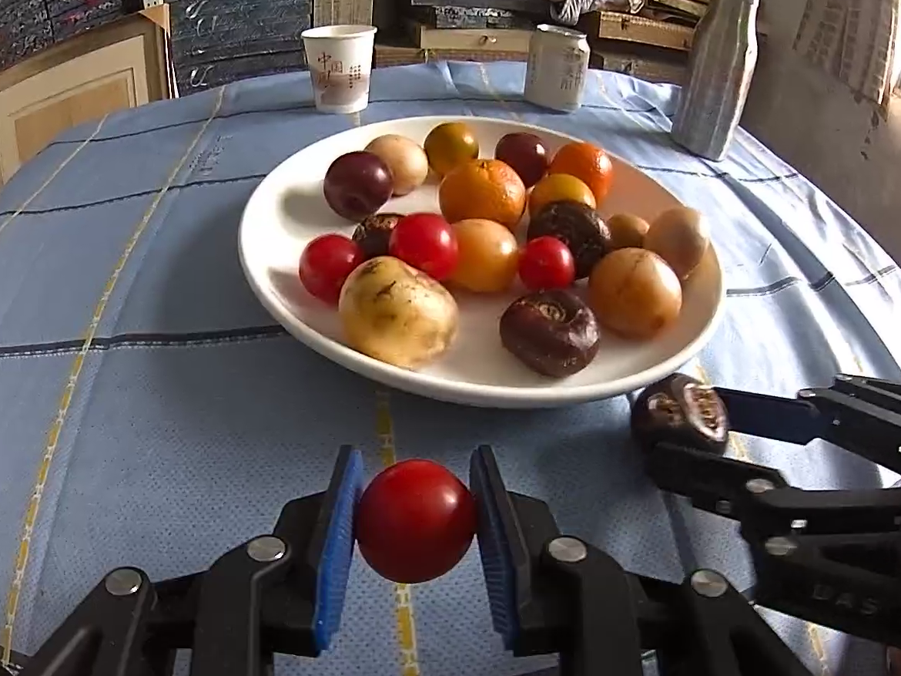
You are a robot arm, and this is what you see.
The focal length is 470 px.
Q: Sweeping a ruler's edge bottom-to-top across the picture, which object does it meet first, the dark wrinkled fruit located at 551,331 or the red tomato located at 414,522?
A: the red tomato
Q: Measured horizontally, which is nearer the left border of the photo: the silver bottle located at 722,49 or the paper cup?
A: the paper cup
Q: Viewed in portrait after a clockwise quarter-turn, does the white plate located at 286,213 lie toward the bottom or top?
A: top
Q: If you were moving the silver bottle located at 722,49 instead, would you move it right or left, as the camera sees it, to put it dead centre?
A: left
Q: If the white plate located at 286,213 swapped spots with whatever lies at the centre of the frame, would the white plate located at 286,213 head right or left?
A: right
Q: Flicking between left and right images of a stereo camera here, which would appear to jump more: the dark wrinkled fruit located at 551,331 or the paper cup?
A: the dark wrinkled fruit
